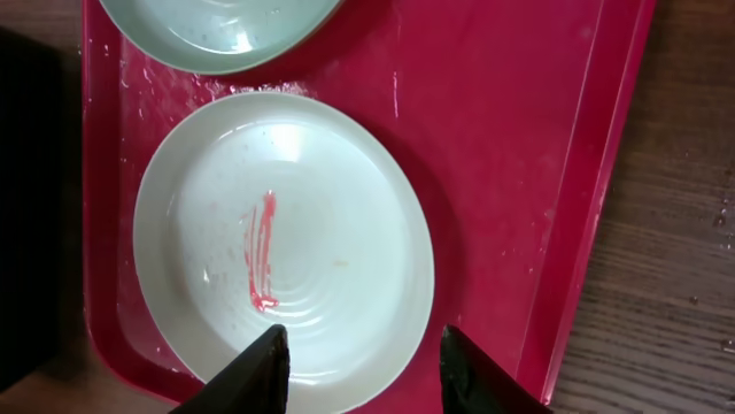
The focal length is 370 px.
Out of point (x=369, y=212) and point (x=184, y=344), the one further from the camera is point (x=184, y=344).
Out of point (x=51, y=48) and point (x=264, y=207), the one further from the camera is point (x=51, y=48).
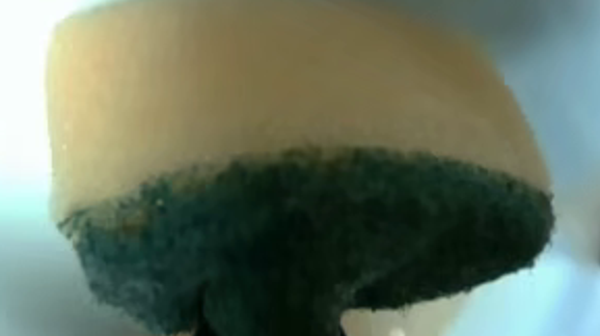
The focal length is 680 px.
Out of point (x=565, y=210) and point (x=208, y=222), the one further from the camera is point (x=565, y=210).
Out of point (x=495, y=21) and point (x=144, y=196), the one further from the camera is point (x=495, y=21).
